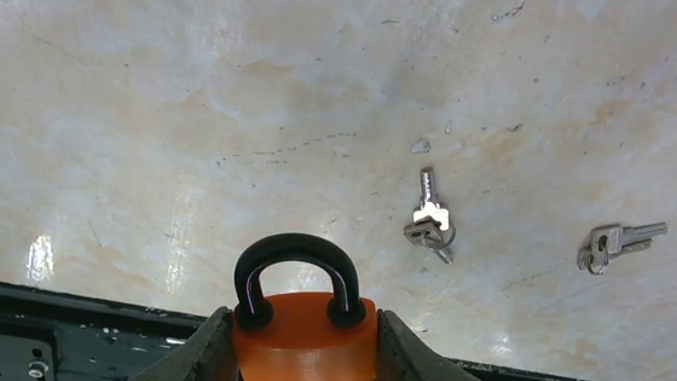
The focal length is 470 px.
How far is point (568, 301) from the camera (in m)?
0.318
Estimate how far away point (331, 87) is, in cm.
20.1
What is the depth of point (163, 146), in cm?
22.1
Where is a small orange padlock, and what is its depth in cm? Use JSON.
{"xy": [306, 345], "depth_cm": 12.9}
